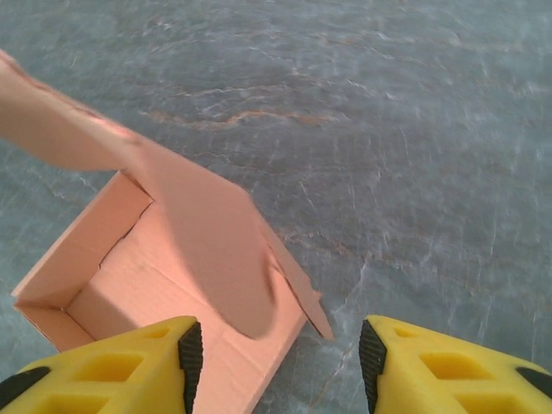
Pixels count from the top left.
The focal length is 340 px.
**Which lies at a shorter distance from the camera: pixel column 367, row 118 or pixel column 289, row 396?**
Pixel column 289, row 396

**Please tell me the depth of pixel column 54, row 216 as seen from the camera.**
28.0 cm

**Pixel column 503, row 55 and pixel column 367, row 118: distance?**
11.4 cm

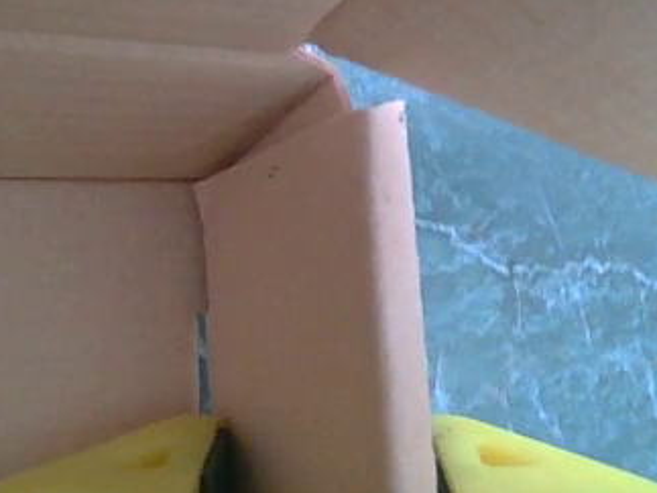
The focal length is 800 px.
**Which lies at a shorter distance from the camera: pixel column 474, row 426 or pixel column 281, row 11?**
Pixel column 281, row 11

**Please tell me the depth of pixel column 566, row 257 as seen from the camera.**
12.7 cm

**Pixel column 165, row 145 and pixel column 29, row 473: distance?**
3.5 cm

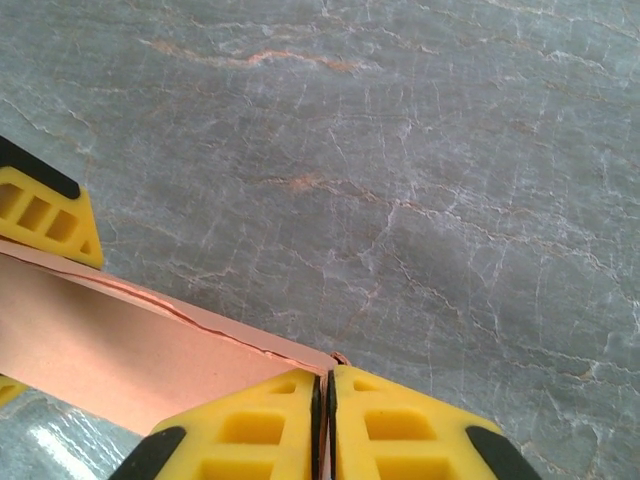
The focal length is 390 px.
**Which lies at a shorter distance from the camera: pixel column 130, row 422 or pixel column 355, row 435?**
Pixel column 355, row 435

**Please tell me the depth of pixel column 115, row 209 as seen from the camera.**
25.6 cm

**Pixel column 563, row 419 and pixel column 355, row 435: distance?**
19.4 cm

